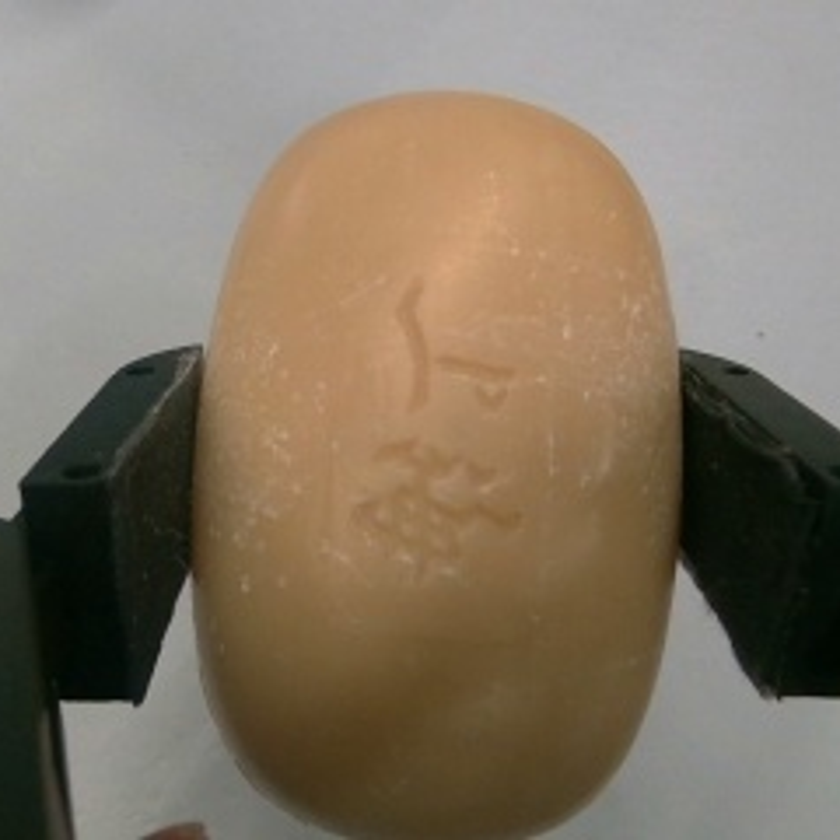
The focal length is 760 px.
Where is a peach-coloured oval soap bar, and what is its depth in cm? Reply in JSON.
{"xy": [439, 428], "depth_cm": 7.9}
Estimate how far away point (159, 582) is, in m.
0.09
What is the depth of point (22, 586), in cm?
6.7
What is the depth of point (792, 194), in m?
0.19
